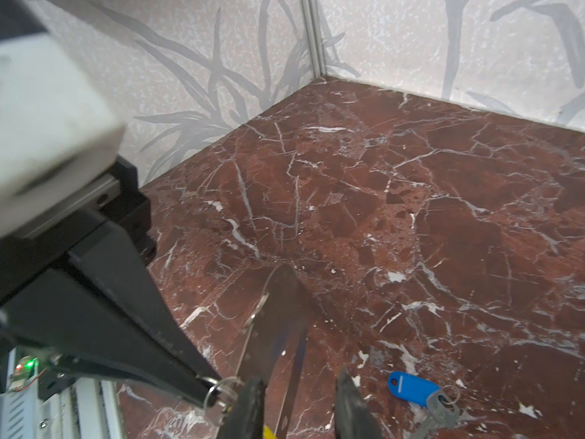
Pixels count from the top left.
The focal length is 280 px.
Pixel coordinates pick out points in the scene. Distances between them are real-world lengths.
how far away is the spot at pixel [186, 240] from the spot at pixel [299, 398] Answer: 0.312 metres
What is the true 3D distance from the spot at pixel [515, 221] to the spot at pixel [495, 241]? Answer: 0.041 metres
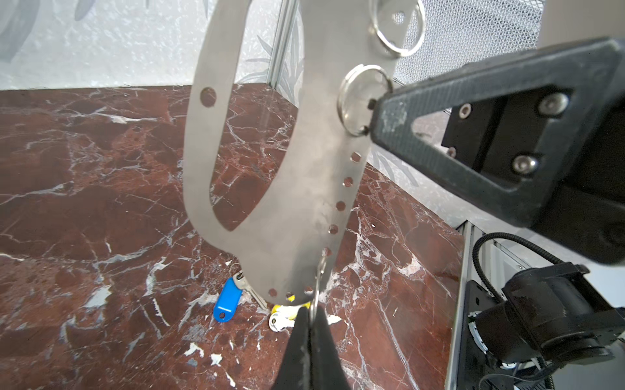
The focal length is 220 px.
how far away is the spot at pixel [160, 313] from the spot at pixel [524, 281] Answer: 0.418 metres
What is the true 3D distance from the spot at pixel [137, 209] to the spot at pixel [96, 164]? Answer: 0.094 metres
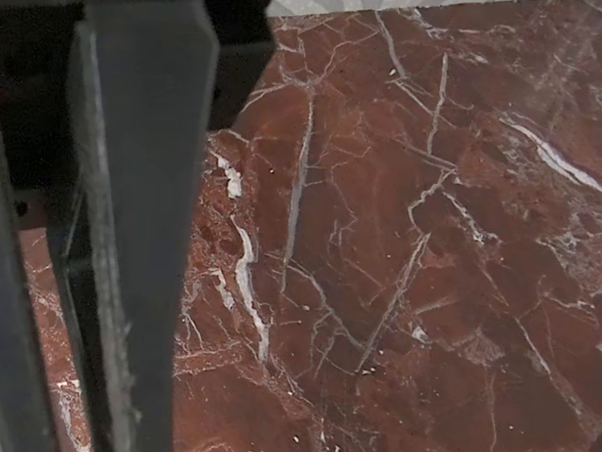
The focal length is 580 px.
how far away is the spot at pixel [9, 378] from the spot at pixel [28, 56] Answer: 0.046 metres
What is the true 3D distance from the spot at pixel [525, 300] to the spot at pixel [285, 155]? Answer: 0.211 metres
